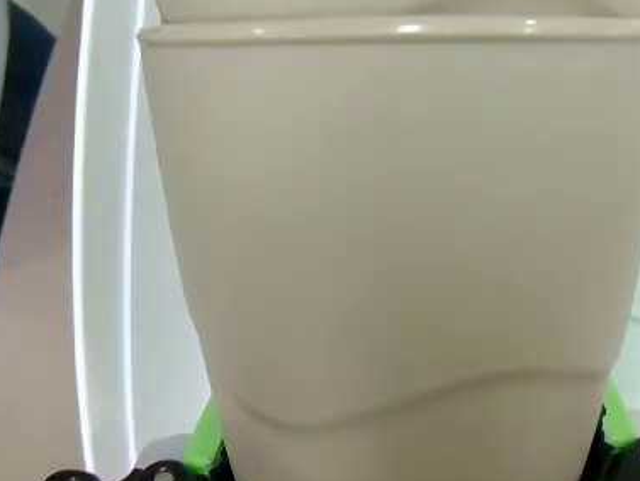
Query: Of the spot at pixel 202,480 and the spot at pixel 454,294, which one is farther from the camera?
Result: the spot at pixel 202,480
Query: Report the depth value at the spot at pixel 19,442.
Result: about 414 mm
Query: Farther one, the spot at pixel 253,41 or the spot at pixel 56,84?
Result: the spot at pixel 56,84
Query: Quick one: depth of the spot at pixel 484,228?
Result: about 63 mm
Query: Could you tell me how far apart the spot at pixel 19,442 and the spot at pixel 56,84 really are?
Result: about 282 mm
